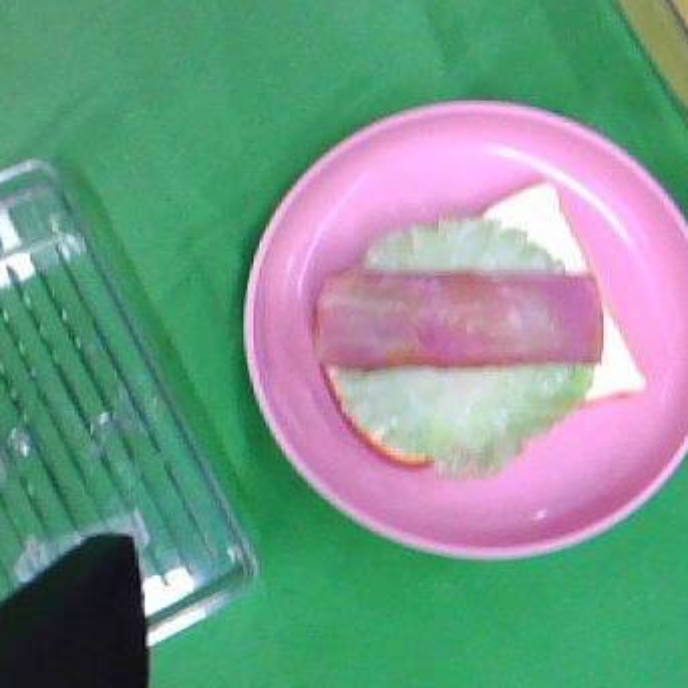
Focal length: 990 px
the bacon strip near (383, 320), width
About 0.041 m, judging by the image.

Along whichever side is longest, how long is the bacon strip near (383, 320)?
Roughly 0.125 m at its longest.

